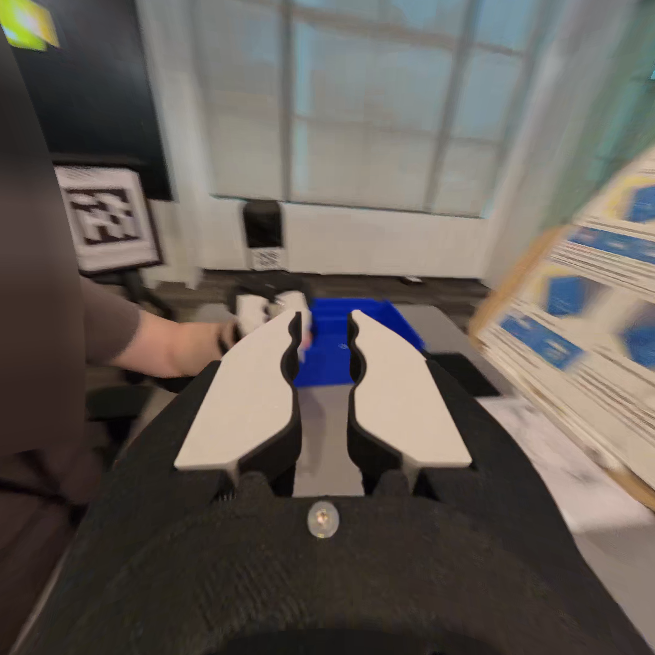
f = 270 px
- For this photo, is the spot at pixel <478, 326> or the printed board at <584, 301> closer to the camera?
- The printed board at <584, 301>
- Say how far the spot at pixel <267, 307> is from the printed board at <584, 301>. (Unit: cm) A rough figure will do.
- 41 cm
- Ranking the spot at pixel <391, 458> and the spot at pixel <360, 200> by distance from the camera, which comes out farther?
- The spot at pixel <360, 200>
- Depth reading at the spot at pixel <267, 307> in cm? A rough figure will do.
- 28 cm
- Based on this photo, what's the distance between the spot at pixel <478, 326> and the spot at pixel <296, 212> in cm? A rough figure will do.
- 264 cm
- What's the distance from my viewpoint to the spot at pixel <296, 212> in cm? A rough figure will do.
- 279 cm
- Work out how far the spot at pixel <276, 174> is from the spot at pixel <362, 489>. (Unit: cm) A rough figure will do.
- 289 cm
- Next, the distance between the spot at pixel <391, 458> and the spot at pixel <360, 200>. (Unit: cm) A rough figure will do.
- 317 cm
